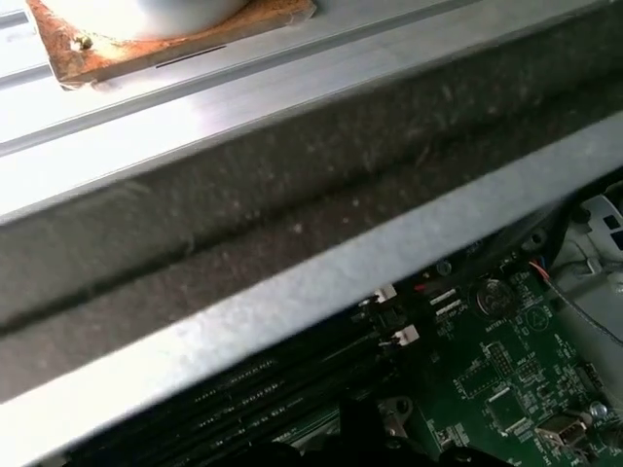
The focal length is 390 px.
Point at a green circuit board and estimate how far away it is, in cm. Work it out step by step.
Location: (490, 379)
Opposite edges: (408, 369), (593, 369)
Apparent size = 593 - 408 = 185 px
Actual size ≈ 9.3 cm
Distance = focal length · actual size / apparent size = 390 · 9.3 / 185 = 19.6 cm
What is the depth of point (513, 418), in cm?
18.1
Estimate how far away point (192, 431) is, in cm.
16.1
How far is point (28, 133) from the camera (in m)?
0.206
